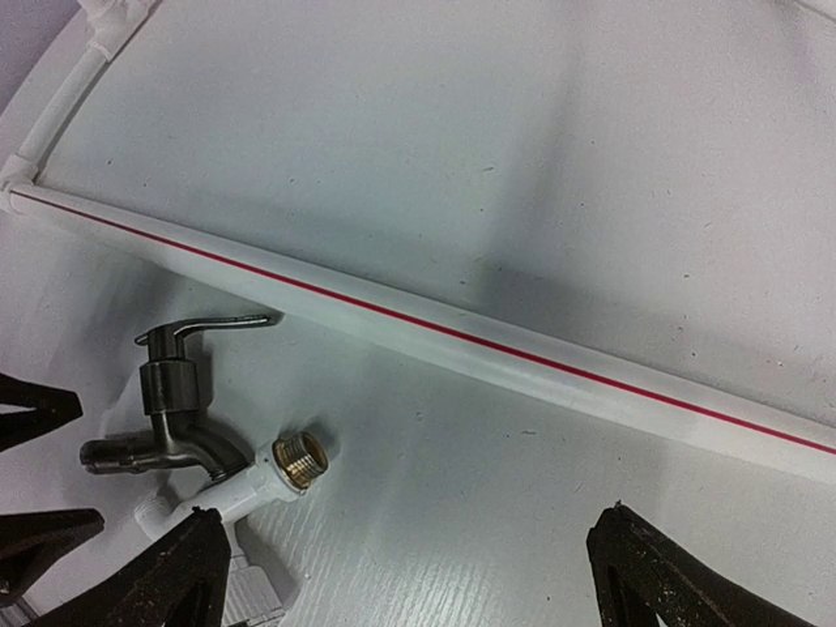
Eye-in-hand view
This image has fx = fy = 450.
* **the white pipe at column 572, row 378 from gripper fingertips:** 9.2 centimetres
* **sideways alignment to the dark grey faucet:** 11.3 centimetres to the left
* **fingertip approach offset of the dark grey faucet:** 8.0 centimetres
